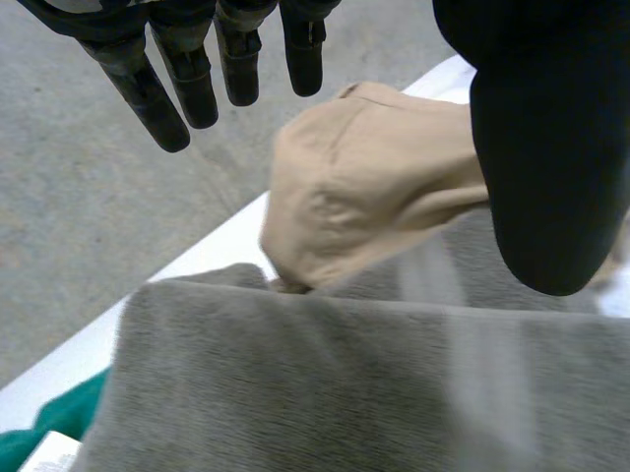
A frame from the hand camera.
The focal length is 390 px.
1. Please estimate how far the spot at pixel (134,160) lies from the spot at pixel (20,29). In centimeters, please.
21.2 cm
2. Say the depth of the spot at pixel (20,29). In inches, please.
20.2 in
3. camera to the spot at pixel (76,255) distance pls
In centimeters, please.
59.2 cm
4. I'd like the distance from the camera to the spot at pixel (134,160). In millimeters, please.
612 mm
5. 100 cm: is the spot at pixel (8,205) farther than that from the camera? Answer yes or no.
No
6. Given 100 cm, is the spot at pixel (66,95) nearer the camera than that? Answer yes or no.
Yes
